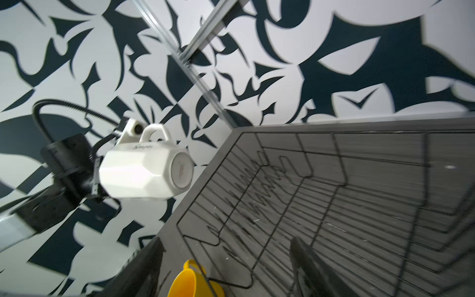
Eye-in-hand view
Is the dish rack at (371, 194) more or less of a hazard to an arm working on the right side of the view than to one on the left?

more

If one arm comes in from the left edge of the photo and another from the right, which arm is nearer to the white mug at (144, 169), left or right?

left

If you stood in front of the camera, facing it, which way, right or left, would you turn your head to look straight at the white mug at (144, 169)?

right

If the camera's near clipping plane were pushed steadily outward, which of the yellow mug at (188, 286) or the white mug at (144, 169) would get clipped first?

the white mug

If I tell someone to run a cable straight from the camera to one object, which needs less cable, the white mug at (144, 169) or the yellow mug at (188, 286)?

the white mug

